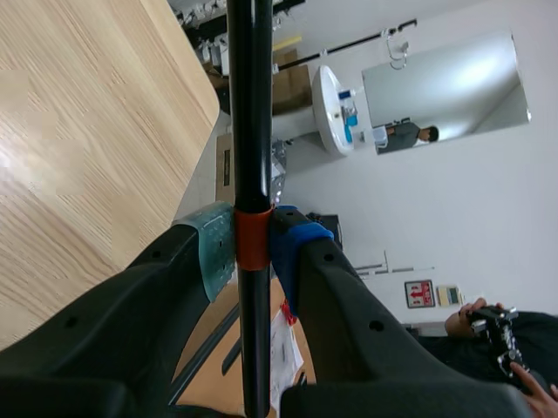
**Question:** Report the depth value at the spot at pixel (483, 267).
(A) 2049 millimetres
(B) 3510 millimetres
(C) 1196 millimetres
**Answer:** A

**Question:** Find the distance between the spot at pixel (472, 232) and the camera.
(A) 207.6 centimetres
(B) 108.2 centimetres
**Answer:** A

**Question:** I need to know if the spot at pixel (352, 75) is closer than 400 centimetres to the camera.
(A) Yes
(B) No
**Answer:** A

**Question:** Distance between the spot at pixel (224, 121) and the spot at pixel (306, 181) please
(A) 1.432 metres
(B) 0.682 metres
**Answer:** B

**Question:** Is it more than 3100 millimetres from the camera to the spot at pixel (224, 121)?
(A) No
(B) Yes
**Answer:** A

